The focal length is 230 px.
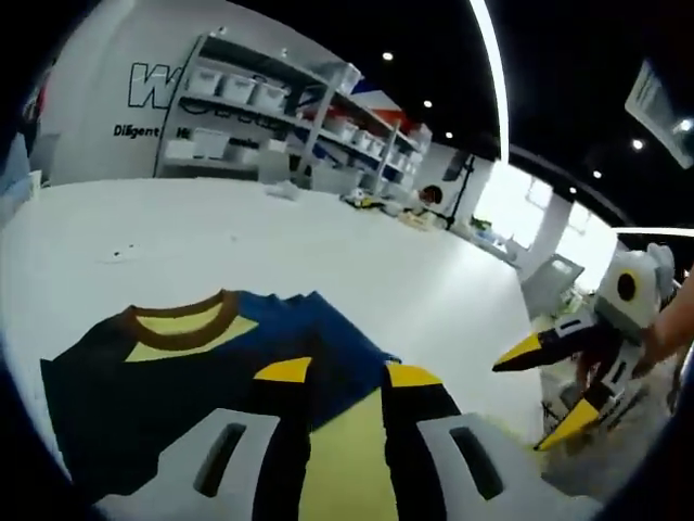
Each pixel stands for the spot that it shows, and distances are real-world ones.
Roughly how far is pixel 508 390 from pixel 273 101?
7.757 feet

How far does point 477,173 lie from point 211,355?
6.058 meters

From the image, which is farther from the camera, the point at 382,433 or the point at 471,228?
the point at 471,228

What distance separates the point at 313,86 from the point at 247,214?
2.445 m

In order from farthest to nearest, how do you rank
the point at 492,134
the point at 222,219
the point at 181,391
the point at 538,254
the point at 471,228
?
the point at 538,254 → the point at 492,134 → the point at 471,228 → the point at 222,219 → the point at 181,391

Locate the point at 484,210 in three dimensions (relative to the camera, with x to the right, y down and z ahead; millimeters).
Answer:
(3179, -1190, 4787)

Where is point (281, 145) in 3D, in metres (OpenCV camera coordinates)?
(-0.710, -1.149, 2.056)

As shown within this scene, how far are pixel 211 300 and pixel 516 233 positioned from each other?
5.874 meters

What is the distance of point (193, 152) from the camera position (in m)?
1.412

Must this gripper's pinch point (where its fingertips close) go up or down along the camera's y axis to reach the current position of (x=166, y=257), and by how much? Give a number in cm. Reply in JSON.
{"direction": "up", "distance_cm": 5.3}

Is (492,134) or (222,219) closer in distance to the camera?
(222,219)

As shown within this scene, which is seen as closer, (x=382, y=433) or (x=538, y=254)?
(x=382, y=433)

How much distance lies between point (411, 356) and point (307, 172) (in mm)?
2645

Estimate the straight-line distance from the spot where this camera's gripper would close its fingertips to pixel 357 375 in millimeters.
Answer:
108

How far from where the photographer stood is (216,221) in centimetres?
43.5

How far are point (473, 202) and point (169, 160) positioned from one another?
5.731 m

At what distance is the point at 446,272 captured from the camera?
2.134ft

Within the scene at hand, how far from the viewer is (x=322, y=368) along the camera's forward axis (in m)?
0.204

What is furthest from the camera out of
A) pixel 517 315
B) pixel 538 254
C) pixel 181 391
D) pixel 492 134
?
pixel 538 254

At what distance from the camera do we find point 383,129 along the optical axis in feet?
10.855

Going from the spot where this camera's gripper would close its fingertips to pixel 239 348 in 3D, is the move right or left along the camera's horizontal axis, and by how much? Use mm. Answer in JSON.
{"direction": "left", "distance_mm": 103}

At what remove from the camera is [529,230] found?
13.865 ft

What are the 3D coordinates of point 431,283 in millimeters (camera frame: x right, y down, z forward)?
(189, 57, 525)

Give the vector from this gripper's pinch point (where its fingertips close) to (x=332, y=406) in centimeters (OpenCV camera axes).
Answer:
(-1.4, 7.5, 4.4)

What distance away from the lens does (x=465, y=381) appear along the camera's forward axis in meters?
0.242

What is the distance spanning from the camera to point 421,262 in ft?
2.177

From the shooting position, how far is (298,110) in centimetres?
246.1
